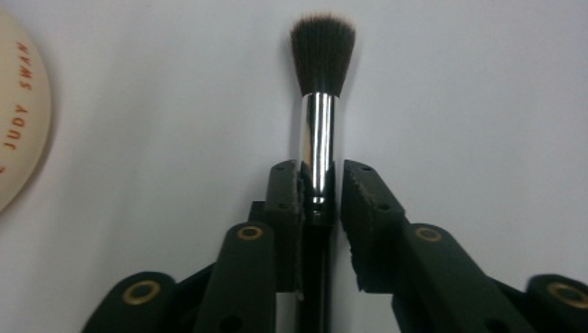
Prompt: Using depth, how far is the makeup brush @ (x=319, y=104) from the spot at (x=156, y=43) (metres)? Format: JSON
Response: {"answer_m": 0.080}

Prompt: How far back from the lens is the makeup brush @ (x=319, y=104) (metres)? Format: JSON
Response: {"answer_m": 0.096}

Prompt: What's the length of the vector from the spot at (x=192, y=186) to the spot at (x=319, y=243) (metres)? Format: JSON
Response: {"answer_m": 0.056}

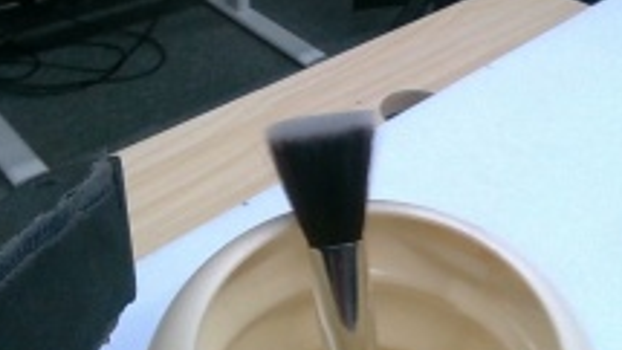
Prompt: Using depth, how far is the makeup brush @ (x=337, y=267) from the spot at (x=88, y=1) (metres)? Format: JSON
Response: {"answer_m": 2.016}

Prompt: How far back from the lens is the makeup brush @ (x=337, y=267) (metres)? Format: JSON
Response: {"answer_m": 0.151}

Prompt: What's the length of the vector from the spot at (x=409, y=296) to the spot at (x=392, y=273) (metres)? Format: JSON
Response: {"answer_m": 0.009}

